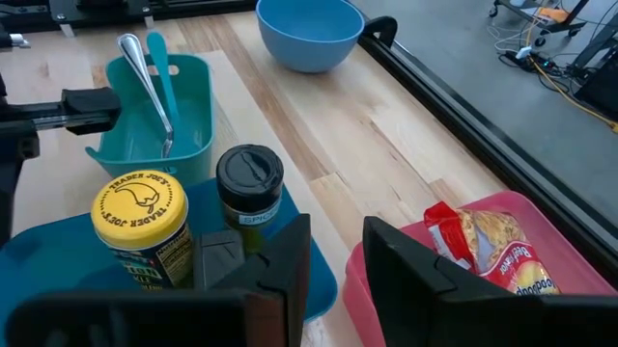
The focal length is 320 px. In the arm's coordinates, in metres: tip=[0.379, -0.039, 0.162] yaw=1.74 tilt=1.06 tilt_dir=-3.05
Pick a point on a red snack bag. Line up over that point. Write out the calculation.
Red snack bag: at (488, 245)
Where the gripper would land: (293, 343)
Error right in the image ≈ 0.128 m
Error up in the image ≈ 0.047 m
Image right, in the arm's axes = (cos(yaw), sin(yaw)) = (cos(1.74), sin(1.74)) = (-0.168, 0.986)
Image up, in the arm's axes = (-sin(yaw), cos(yaw)) = (-0.986, -0.168)
Move = error right · image right + error up · image up = 0.128 · (-0.168, 0.986) + 0.047 · (-0.986, -0.168) = (-0.068, 0.118) m
Goal = tip + move = (0.379, -0.039) + (-0.068, 0.118) = (0.311, 0.079) m
Length of the move = √((-0.068)² + 0.118²) = 0.136 m
Already lined up (within 0.02 m)? 0.136 ≥ 0.02, so no
